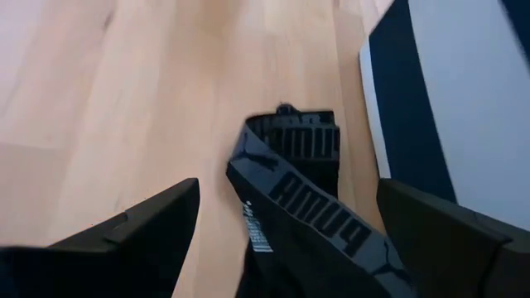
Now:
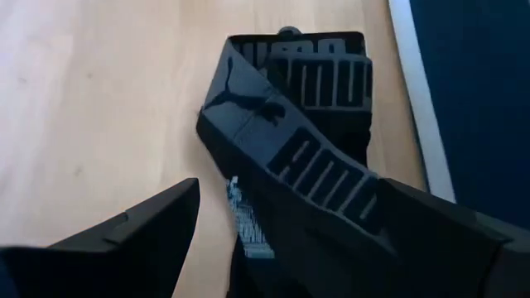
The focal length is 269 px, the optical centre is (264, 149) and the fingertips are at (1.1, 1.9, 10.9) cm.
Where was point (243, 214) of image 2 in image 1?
[253, 225]
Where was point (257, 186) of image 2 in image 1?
[262, 207]
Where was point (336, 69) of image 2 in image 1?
[313, 133]
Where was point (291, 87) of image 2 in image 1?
[285, 146]
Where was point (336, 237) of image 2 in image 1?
[309, 241]
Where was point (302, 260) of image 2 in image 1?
[289, 255]
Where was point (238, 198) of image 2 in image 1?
[250, 214]
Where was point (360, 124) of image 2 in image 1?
[331, 168]
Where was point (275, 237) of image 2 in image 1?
[272, 239]
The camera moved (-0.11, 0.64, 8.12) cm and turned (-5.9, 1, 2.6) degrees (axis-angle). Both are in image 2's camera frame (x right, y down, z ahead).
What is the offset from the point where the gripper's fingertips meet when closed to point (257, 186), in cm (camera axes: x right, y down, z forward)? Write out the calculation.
In image 1: (262, 207)
Lens distortion: small
With the camera's turn undone = (262, 207) rotated by (5.9, -1, -2.6) degrees = (259, 179)
Disparity in y = 179 − 186 = -7 px, too small to triangulate
Estimated depth ≈ 12.2 cm
Right of the camera = (x − centre x) × depth / focal length = (257 − 264) × 12.2 / 269 = -0.3 cm
Down from the camera = (y − centre y) × depth / focal length = (186 − 149) × 12.2 / 269 = 1.7 cm
Offset = (right, down, depth) − fingertips = (-0.3, 1.7, 12.2) − (1.1, 1.9, 10.9) = (-1.4, -0.2, 1.3) cm
Would closing now pinch that exact spot? maybe
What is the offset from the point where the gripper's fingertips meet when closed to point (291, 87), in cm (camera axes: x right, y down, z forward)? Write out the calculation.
In image 1: (285, 146)
Lens distortion: small
With the camera's turn undone = (285, 146) rotated by (5.9, -1, -2.6) degrees = (280, 117)
Disparity in y = 117 − 87 = 30 px
Pixels from centre = 117 − 149 = -32 px
Depth = (focal length × move down − pixels from centre × move ahead) / disparity = (269 × 0.64 − (-32) × 8.12) / 30 = (172.16 − (-259.84)) / 30 = 432 / 30 = 14.4 cm
Right of the camera = (x − centre x) × depth / focal length = (291 − 264) × 14.4 / 269 = 1.4 cm
Down from the camera = (y − centre y) × depth / focal length = (87 − 149) × 14.4 / 269 = -3.3 cm
Offset = (right, down, depth) − fingertips = (1.4, -3.3, 14.4) − (1.1, 1.9, 10.9) = (0.3, -5.2, 3.5) cm
Would closing now pinch that exact spot? no
